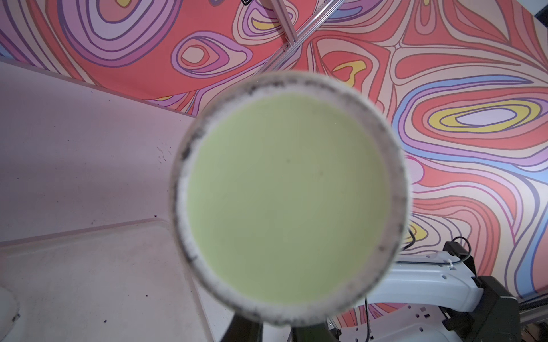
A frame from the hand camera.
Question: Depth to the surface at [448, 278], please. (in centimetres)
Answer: About 27.8 cm

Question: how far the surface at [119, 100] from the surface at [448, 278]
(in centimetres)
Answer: About 73.8 cm

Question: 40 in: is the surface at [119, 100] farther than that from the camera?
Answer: No

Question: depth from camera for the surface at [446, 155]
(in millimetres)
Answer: About 571 mm

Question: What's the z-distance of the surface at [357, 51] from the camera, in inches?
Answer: About 25.8 in

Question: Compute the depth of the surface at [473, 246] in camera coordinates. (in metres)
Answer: About 0.556 m

